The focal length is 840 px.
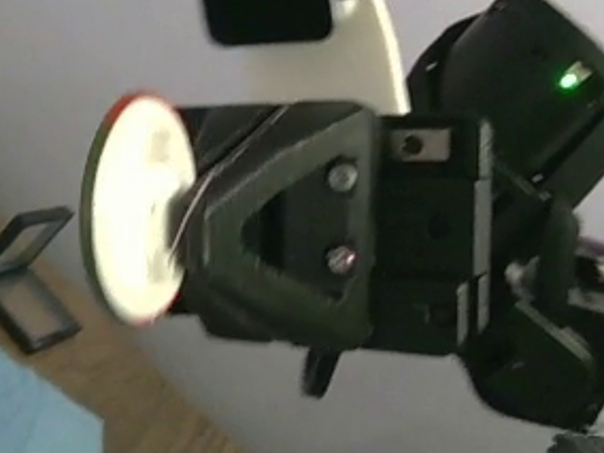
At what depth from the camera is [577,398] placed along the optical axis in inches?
12.60

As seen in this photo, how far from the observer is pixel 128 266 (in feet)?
0.479

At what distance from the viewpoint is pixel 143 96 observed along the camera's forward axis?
0.147 metres

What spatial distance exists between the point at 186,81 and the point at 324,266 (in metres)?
0.554

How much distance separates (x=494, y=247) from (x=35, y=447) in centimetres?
35.4

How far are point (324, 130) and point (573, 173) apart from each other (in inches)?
5.53

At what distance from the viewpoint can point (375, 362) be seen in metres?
0.765

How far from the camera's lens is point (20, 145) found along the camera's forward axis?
2.548ft

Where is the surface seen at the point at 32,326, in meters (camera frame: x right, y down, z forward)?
(-0.206, 0.076, 0.626)

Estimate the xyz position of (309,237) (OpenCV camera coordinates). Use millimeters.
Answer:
(2, 3, 217)

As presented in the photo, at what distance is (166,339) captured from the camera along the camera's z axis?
0.789m

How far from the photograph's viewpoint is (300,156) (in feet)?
0.640

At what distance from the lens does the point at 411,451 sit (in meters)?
0.778

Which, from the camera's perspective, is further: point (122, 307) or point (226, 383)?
point (226, 383)

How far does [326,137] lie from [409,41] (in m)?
0.523

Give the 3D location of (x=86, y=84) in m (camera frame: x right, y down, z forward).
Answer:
(-0.201, -0.132, 0.757)

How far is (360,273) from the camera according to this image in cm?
22.3

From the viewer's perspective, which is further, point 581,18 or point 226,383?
point 226,383

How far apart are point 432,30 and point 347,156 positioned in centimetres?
51.5

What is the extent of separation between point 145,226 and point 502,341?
0.199 metres

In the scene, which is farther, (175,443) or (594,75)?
(175,443)

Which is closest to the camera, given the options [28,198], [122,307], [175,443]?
[122,307]

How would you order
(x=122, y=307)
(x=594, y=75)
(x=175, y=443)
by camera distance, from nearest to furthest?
(x=122, y=307), (x=594, y=75), (x=175, y=443)
